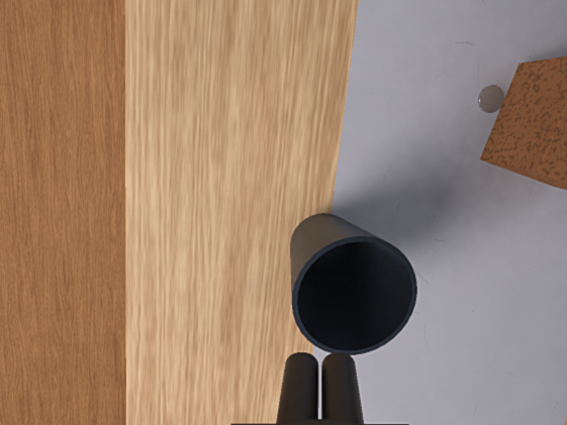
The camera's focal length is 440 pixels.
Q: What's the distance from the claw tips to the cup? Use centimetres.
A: 16.2 cm.
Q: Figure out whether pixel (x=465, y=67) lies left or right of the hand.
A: Right.
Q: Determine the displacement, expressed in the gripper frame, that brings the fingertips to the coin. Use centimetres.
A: Right by 12.9 cm / up by 11.0 cm / forward by 20.2 cm.
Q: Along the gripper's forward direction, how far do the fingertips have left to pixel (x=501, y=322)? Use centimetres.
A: 22.3 cm.
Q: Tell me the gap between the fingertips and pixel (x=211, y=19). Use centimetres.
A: 23.7 cm.
